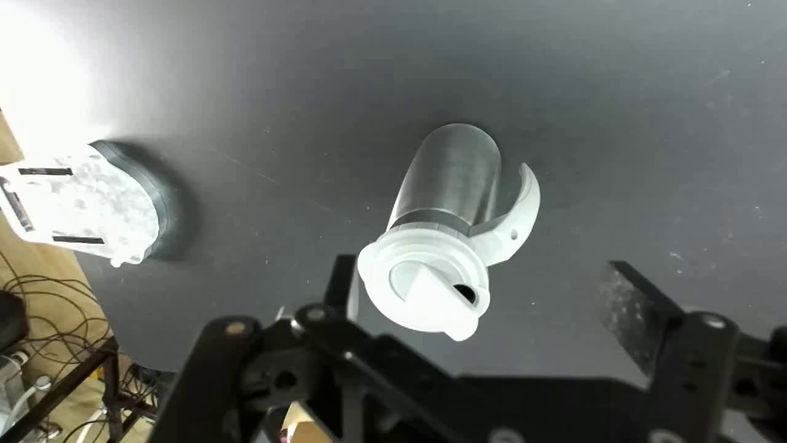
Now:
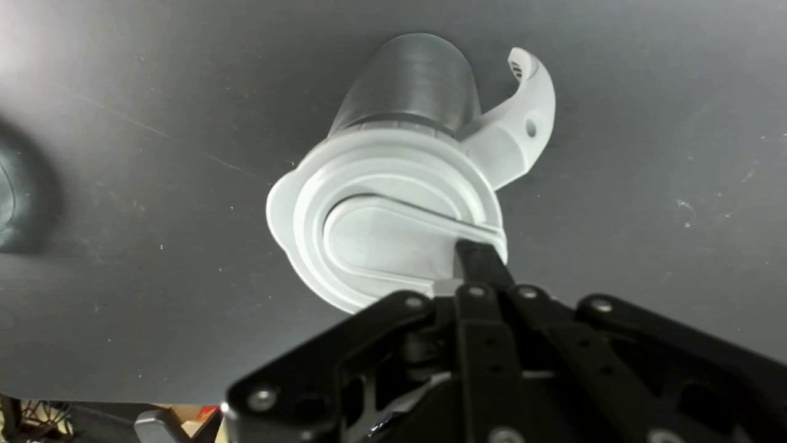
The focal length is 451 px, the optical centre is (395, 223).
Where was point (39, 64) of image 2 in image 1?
[198, 133]
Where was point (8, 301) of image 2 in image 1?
[152, 293]
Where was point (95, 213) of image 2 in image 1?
[222, 235]
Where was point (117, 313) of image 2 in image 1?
[228, 308]
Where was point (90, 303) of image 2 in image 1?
[209, 299]
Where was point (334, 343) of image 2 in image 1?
on the gripper
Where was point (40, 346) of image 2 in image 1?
[169, 329]
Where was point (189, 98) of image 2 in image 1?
[297, 159]
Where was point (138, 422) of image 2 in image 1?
hidden
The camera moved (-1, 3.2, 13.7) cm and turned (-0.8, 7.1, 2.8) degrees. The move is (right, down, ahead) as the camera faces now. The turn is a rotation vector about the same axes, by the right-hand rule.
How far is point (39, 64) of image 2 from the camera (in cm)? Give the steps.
Same point in image 1: (198, 133)
Lens distortion: small
Without the rotation = (198, 133) rotated by (0.8, -7.1, -2.8) degrees = (122, 132)
Parallax in x = 122 - 39 = 83 px
Pixels from centre = 122 - 395 = -273 px
Depth = (focal length · move right - pixels from centre · move ahead) / parallax = (451 · (-1) - (-273) · 13.7) / 83 = (-451 - (-3740.1)) / 83 = 3289.1 / 83 = 39.6 cm
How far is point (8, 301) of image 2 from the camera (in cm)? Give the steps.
Same point in image 1: (152, 293)
Lens distortion: small
Without the rotation = (152, 293) rotated by (0.8, -7.1, -2.8) degrees = (79, 306)
Parallax in x = 79 - 8 = 71 px
Pixels from centre = 79 - 395 = -316 px
Depth = (focal length · move right - pixels from centre · move ahead) / parallax = (451 · (-1) - (-316) · 13.7) / 71 = (-451 - (-4329.2)) / 71 = 3878.2 / 71 = 54.6 cm
